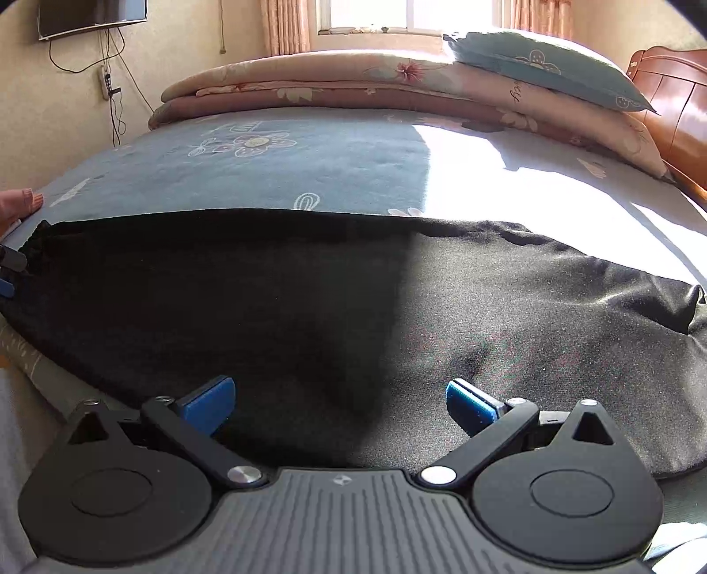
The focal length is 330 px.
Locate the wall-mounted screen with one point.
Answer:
(92,15)

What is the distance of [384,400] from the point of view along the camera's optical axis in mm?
176

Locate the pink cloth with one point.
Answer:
(20, 202)

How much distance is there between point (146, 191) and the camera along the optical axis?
1.456 feet

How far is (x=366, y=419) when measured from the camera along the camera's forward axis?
0.552 feet

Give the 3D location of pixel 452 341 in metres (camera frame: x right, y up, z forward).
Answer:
(0.070, -0.024, 0.202)

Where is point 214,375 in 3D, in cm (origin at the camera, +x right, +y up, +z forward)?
(-7.9, -4.4, 18.9)

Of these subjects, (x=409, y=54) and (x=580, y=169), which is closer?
(x=580, y=169)

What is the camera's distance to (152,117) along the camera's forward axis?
42.46 inches

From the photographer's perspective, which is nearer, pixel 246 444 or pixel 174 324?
pixel 246 444

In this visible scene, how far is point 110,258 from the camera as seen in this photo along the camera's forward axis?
292 mm

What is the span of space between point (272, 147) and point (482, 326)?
1.706 ft

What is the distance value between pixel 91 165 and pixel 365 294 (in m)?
0.981

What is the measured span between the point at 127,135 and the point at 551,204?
1.951 metres

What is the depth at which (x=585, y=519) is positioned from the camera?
0.036 m

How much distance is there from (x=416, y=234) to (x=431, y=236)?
0.046 ft

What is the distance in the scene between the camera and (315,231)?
0.971 feet

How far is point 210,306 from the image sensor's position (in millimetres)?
232

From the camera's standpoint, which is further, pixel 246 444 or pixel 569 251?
pixel 569 251
